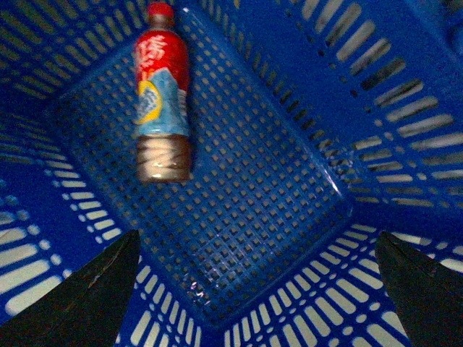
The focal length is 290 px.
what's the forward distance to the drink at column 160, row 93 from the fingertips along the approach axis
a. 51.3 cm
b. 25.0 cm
b.
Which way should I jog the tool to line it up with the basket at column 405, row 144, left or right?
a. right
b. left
a.
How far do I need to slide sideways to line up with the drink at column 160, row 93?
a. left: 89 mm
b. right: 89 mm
a.
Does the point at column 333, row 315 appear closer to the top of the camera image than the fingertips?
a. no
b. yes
a.
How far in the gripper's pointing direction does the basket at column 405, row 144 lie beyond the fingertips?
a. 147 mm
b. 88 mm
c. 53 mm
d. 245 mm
a.
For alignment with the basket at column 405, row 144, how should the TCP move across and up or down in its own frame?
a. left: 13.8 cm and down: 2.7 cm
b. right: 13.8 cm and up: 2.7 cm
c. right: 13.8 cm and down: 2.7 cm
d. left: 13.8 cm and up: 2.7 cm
c.
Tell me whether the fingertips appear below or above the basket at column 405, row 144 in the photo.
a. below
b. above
a.
